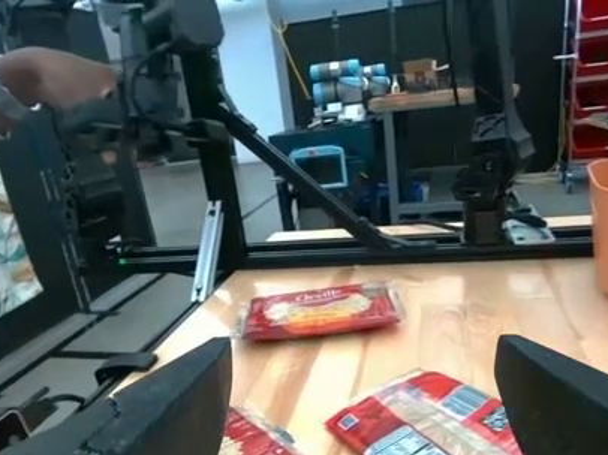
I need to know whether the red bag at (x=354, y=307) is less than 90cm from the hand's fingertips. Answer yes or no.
Yes

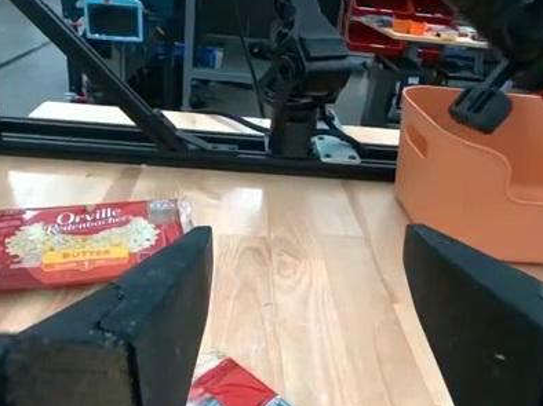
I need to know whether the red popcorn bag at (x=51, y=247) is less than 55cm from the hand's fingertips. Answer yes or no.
Yes

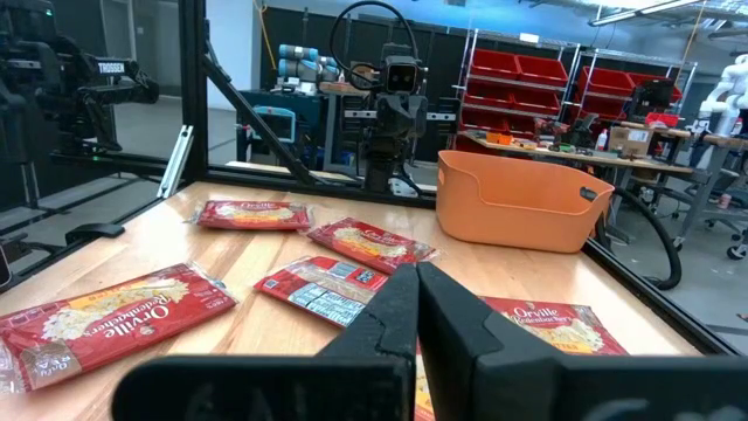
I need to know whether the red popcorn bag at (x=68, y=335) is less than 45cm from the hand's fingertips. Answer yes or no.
Yes

